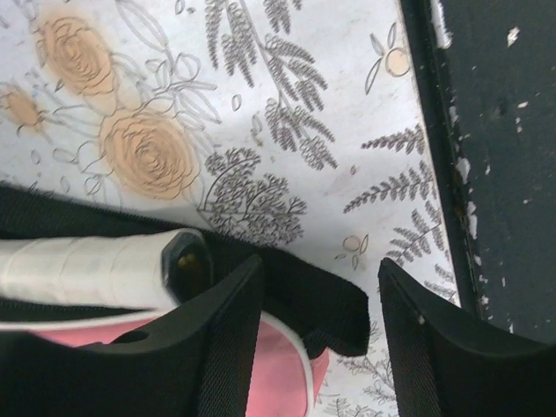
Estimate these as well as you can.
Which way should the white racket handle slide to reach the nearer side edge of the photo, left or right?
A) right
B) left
B)
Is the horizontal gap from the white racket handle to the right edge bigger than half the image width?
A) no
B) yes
B)
